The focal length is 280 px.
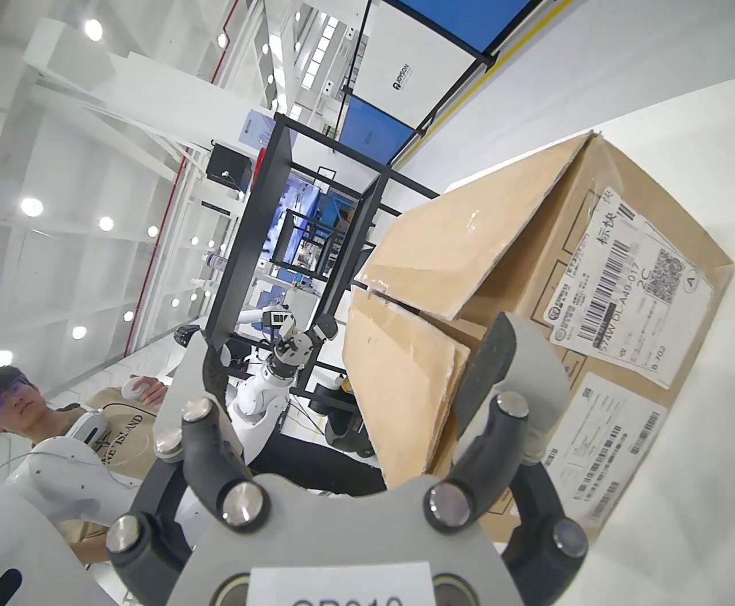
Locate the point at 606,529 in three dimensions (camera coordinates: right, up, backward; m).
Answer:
(0.188, -0.174, -0.192)

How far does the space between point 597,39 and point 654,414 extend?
6.197 ft

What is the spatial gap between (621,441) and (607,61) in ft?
5.61

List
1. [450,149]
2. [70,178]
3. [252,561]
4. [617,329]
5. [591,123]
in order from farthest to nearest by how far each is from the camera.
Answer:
1. [70,178]
2. [450,149]
3. [591,123]
4. [617,329]
5. [252,561]

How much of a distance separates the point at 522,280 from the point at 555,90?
1.87 m

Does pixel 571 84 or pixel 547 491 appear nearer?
pixel 547 491

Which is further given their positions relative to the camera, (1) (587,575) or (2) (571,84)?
(2) (571,84)

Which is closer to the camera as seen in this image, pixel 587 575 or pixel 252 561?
pixel 252 561

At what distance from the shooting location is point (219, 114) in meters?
3.39

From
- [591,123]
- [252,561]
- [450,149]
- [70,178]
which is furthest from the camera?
[70,178]

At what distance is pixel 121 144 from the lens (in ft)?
12.34

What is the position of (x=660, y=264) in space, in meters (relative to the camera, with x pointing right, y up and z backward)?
(0.187, 0.023, -0.158)

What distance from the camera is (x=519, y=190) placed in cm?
16.2

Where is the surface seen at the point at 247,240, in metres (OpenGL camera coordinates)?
(-0.344, 0.181, -0.845)

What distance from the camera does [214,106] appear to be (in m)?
3.36

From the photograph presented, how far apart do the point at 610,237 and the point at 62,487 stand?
77.2 cm

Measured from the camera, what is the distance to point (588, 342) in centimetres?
15.8

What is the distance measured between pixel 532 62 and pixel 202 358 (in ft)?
8.11

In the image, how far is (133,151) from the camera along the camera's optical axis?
156.79 inches

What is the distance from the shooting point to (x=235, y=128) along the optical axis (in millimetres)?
3456

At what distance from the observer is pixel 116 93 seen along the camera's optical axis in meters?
3.15

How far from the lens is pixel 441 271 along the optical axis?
193 millimetres

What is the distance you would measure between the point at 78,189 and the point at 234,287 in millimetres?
4447
